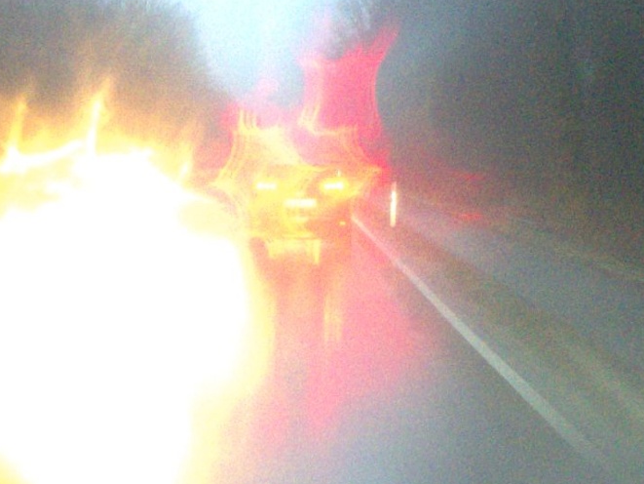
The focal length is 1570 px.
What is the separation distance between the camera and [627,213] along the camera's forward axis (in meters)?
42.3

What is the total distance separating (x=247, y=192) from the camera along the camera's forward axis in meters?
25.4

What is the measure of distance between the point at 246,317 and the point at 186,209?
3.66 meters

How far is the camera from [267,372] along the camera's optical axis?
25.5m

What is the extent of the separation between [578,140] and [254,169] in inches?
970

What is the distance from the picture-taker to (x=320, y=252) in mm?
25529

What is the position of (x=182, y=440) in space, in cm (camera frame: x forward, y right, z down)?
(875, -77, 104)

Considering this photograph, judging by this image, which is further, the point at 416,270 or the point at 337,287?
the point at 337,287

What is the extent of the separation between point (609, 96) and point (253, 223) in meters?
21.7

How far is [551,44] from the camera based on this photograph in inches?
1917

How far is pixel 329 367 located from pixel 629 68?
20.9m

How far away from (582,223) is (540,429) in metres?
39.5

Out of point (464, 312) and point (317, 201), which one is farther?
point (317, 201)

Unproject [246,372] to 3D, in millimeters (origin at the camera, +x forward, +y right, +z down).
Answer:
(25432, -1204, 1986)

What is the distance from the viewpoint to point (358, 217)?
25515mm

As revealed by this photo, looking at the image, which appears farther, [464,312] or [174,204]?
[174,204]

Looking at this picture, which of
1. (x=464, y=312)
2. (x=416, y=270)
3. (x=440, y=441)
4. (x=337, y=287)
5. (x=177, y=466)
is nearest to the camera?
(x=177, y=466)

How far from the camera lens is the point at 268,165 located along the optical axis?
25495 mm

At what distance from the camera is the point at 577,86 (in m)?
48.4

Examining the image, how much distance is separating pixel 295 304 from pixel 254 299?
0.67 metres

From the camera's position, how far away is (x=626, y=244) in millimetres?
42339

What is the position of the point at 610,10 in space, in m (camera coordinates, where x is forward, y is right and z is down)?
(42.90, 7.92, -6.05)

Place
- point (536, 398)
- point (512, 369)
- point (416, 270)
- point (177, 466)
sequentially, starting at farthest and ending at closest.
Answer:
1. point (416, 270)
2. point (512, 369)
3. point (536, 398)
4. point (177, 466)
